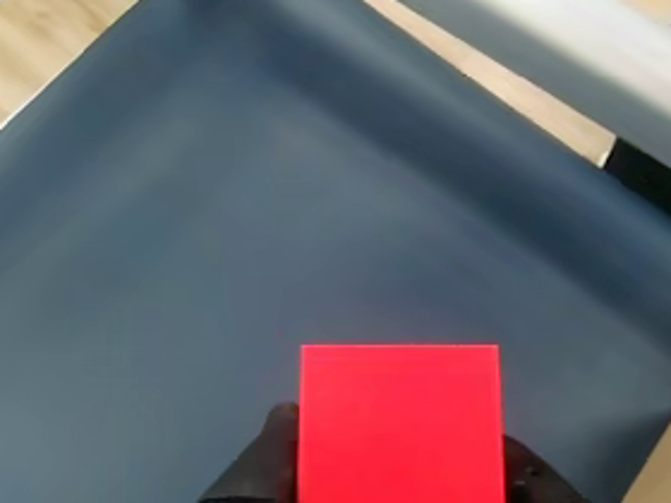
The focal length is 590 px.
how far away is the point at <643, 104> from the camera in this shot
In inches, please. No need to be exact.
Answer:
7 in
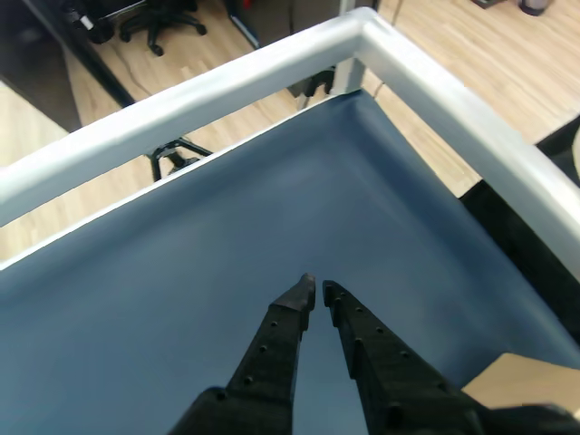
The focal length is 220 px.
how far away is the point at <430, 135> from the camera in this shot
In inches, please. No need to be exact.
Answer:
47 in
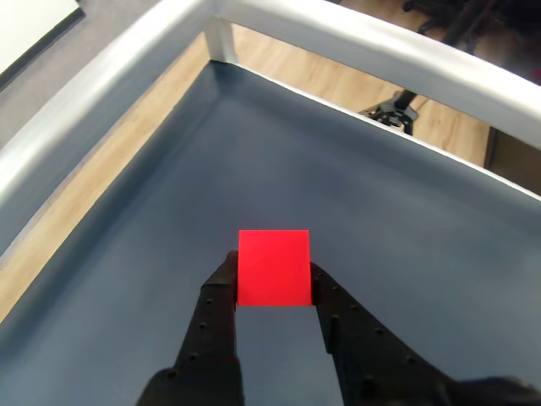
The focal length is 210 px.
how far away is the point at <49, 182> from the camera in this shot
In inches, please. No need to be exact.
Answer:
6 in
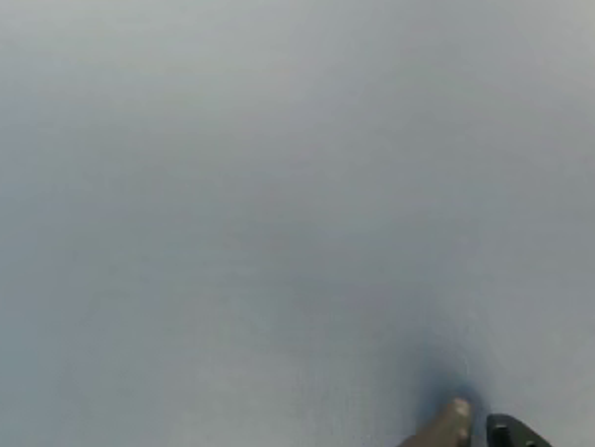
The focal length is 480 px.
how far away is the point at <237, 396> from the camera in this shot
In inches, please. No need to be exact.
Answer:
5 in
